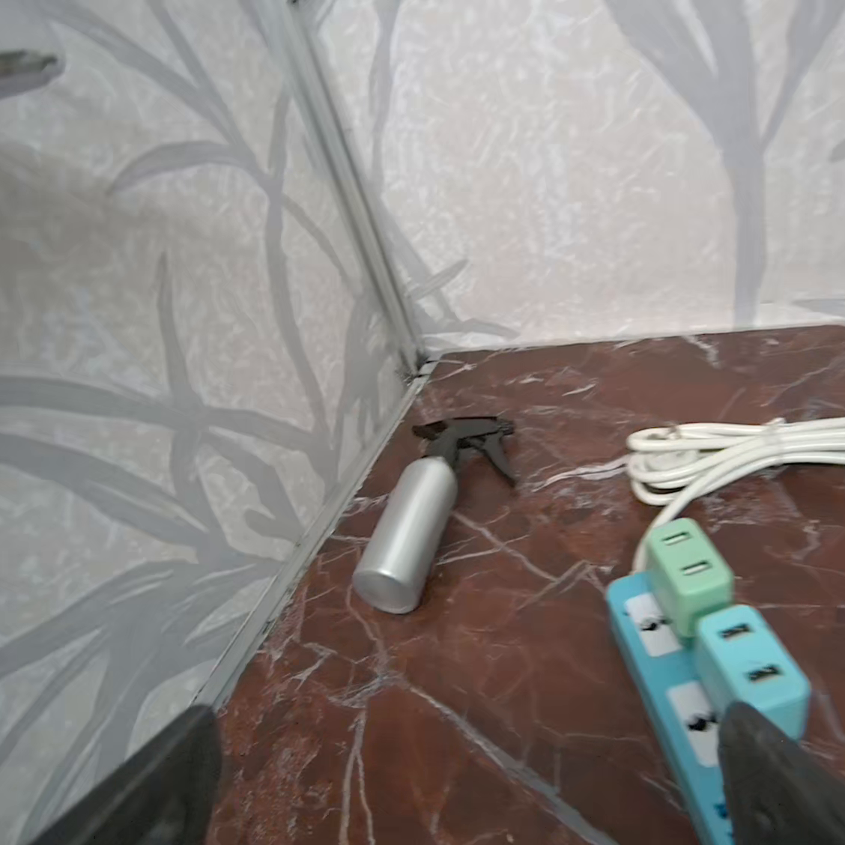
(1) Along the line the hand is pointing, how far ahead of the fingertips does the mint-green adapter lie, in cm?
Solution: 12.3cm.
(2) The mint-green adapter — left of the gripper or not? Write 1 for yes and 0 for no.
Solution: 0
(3) How far should the hand move laterally to line up with the brushed-metal spray bottle, in cm?
Solution: Left by 4.2cm.
(4) Is the coil less than 50cm away from the gripper tips or not? Write 1 for yes and 0 for no.
Solution: 1
(5) Question for the scene: gripper goes 18cm ahead in its facing direction — is the brushed-metal spray bottle still beyond it? Write 1 for yes and 0 for no.
Solution: 1
